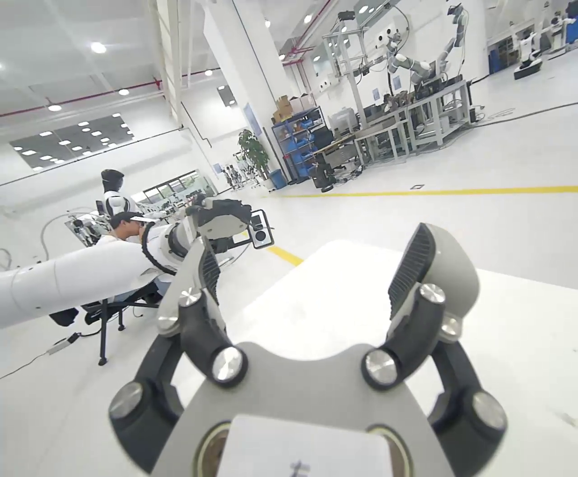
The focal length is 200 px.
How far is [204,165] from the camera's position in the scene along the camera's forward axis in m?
6.298

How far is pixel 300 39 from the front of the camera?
566.4 centimetres

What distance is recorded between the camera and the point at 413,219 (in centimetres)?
188.1

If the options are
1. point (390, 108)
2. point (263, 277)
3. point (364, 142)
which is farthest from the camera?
point (364, 142)

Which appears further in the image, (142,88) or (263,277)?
(142,88)

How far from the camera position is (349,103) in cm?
467.0

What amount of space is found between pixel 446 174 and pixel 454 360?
2926mm

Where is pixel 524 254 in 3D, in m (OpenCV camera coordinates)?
(1.238, 0.181, 1.143)

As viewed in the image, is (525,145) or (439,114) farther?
(439,114)

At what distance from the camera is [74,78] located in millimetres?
4322

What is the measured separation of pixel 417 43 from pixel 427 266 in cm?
619.9

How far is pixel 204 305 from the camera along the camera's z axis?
0.075 meters

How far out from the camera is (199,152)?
20.457 ft

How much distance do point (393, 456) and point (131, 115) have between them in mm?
7787

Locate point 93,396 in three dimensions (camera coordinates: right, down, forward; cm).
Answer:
(-153.3, 124.8, 143.2)

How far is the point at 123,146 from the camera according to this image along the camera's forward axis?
207.66 inches

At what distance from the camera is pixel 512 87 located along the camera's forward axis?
13.367 ft

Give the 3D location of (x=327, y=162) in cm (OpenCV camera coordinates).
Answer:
(43.8, -125.6, 419.7)

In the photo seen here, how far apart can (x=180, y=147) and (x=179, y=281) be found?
734.3cm

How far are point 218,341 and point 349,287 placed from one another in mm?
435

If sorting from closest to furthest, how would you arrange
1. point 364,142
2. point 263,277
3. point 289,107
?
point 263,277, point 364,142, point 289,107

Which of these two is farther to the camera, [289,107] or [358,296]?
[289,107]

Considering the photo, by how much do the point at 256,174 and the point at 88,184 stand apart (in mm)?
4068
